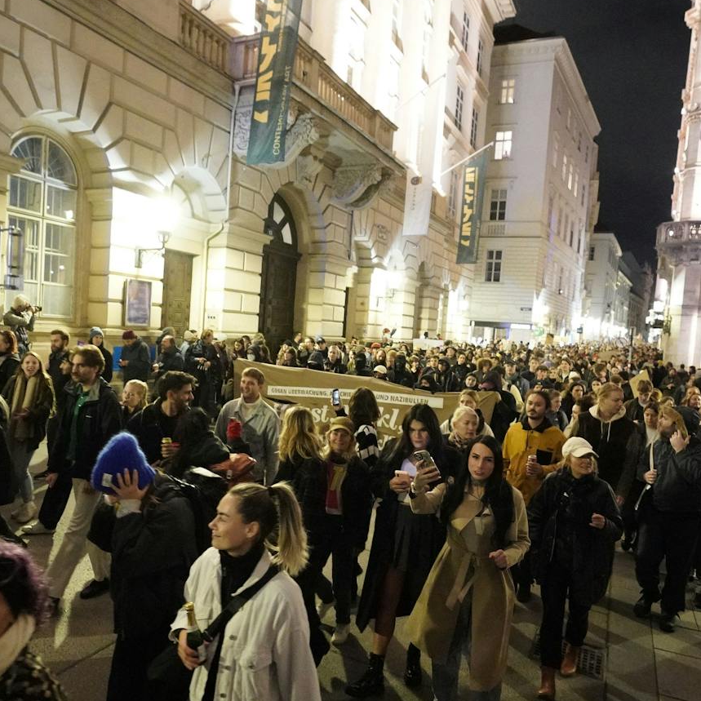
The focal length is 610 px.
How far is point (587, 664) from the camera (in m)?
4.652
